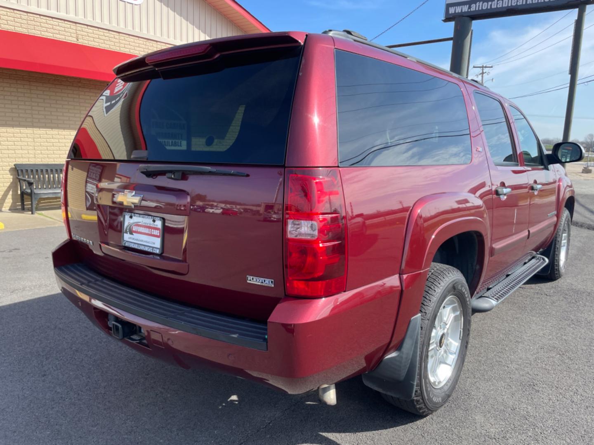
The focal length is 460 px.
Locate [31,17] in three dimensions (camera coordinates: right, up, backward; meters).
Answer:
(-5.49, 4.24, -9.54)

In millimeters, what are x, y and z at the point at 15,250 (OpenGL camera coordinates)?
(-3897, -392, -6402)

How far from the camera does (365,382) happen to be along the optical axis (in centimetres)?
248

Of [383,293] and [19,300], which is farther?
[19,300]

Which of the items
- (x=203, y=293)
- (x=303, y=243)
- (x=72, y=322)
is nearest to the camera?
(x=303, y=243)

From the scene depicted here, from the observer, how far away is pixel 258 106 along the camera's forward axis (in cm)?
215

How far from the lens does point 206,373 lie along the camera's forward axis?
3225 millimetres

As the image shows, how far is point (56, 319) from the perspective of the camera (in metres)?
4.02

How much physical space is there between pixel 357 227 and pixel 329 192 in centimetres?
21

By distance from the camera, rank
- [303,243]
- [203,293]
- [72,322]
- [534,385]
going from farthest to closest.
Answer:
[72,322]
[534,385]
[203,293]
[303,243]

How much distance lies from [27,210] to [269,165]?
9869mm

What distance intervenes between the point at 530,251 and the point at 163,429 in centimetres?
376

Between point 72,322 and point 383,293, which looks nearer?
point 383,293

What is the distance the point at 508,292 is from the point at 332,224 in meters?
2.30

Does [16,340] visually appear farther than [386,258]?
Yes

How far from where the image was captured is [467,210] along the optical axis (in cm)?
278

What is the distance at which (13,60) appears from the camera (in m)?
8.68

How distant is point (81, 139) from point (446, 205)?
233 cm

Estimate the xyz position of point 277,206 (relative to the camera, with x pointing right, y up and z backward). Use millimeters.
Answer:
(-82, 68, -1938)

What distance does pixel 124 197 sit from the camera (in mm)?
2457

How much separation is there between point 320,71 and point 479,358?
8.39 ft

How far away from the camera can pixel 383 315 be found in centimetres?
221

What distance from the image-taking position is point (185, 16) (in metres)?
12.2
